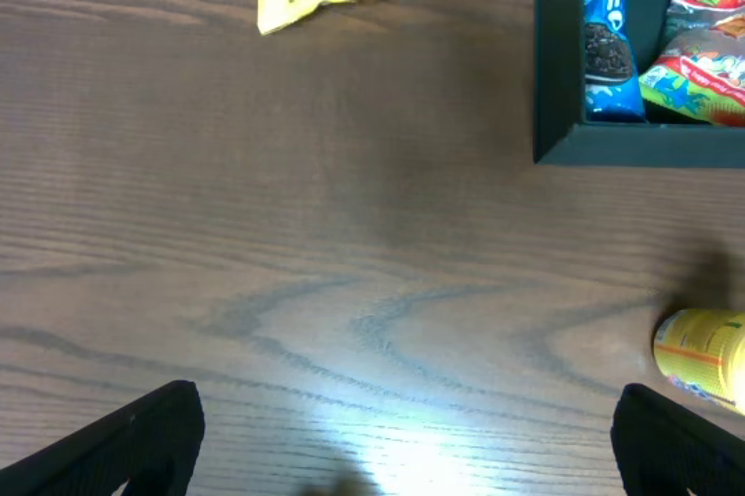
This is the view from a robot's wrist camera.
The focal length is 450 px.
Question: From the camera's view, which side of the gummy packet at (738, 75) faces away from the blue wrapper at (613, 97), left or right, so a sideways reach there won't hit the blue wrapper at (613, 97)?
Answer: right

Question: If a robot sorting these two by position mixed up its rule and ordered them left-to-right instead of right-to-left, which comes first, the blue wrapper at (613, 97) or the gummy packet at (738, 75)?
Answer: the blue wrapper

